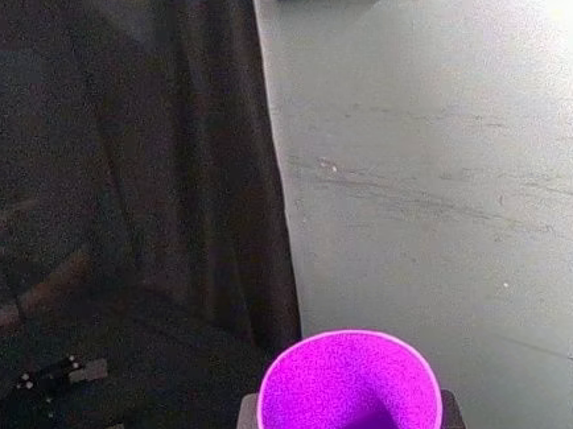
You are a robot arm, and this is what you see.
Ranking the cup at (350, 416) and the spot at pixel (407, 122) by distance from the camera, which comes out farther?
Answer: The spot at pixel (407, 122).
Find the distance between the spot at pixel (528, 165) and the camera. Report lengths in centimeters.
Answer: 67.2 centimeters.
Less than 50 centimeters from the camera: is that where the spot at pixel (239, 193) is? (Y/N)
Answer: N.
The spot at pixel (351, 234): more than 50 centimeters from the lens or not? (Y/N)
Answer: Y.
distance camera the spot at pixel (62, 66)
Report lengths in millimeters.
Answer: 831 millimeters.
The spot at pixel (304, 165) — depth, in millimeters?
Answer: 970 millimeters.
